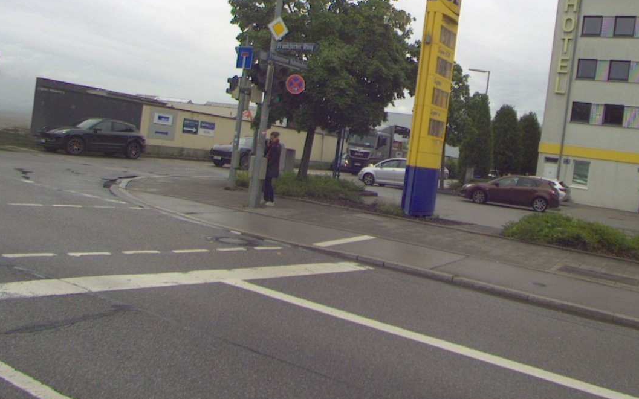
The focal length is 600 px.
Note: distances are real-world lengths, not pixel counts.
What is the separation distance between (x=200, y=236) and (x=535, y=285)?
509 cm

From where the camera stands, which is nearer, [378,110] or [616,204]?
[378,110]

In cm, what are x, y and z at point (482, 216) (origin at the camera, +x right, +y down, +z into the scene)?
(542, 55, 1946)

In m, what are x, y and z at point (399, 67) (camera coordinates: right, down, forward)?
(2.34, -3.72, 17.09)

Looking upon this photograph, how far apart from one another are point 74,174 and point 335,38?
8029 millimetres

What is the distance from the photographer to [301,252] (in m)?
9.43

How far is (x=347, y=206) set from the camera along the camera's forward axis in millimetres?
15129

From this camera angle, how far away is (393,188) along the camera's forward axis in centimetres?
2879

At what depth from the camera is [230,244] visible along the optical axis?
359 inches

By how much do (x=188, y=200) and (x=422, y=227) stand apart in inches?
210

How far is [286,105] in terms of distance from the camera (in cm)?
1727

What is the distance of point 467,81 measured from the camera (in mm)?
31321

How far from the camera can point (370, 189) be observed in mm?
26552

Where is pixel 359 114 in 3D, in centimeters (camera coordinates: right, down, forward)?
(111, -223, 1618)

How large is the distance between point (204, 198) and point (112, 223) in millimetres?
4827

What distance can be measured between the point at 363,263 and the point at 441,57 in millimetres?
7486

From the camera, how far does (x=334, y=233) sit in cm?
1125

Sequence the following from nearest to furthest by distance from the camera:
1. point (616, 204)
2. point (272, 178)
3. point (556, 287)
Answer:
point (556, 287) < point (272, 178) < point (616, 204)

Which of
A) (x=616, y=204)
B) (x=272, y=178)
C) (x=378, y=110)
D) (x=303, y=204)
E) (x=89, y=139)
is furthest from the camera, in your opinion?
(x=616, y=204)

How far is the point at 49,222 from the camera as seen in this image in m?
9.00

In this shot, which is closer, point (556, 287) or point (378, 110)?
point (556, 287)

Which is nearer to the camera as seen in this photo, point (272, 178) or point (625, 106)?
point (272, 178)

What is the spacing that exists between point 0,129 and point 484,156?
25.2 metres
